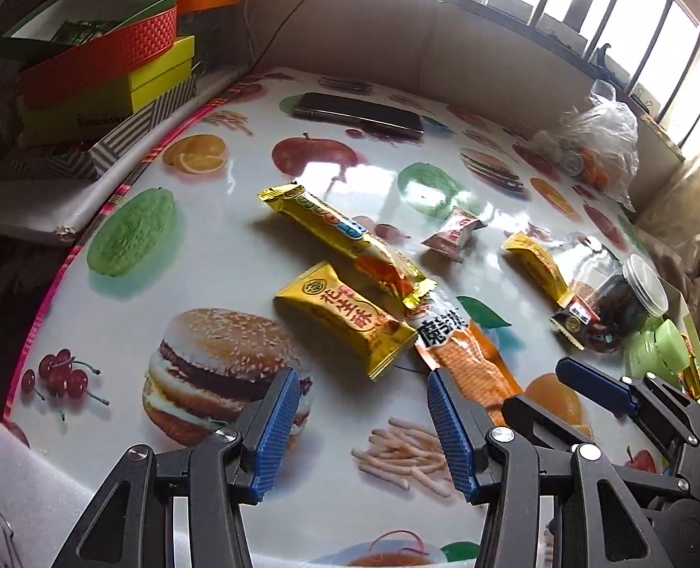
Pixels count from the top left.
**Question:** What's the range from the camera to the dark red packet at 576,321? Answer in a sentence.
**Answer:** Relative to the camera, the dark red packet at 576,321 sits at a depth of 20cm.

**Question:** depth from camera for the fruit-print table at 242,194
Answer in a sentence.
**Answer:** The z-distance from the camera to the fruit-print table at 242,194 is 23cm.

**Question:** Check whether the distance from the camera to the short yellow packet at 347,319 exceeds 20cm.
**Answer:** no

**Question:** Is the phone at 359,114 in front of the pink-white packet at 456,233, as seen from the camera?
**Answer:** no

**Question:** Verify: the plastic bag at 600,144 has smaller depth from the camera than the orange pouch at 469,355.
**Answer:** no

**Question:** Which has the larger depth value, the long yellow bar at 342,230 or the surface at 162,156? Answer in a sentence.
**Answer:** Between the long yellow bar at 342,230 and the surface at 162,156, the object deeper in the scene is the surface at 162,156.

